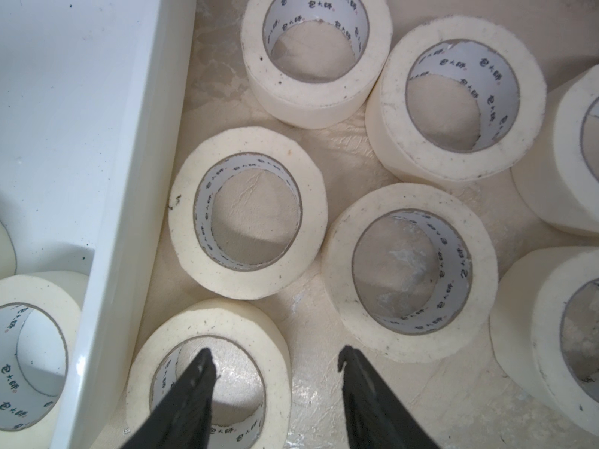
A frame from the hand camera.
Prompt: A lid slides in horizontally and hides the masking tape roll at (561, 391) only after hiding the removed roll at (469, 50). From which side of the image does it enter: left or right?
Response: left

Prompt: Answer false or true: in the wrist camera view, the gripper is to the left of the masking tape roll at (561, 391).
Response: true

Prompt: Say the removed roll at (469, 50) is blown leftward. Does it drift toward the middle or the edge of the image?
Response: the middle

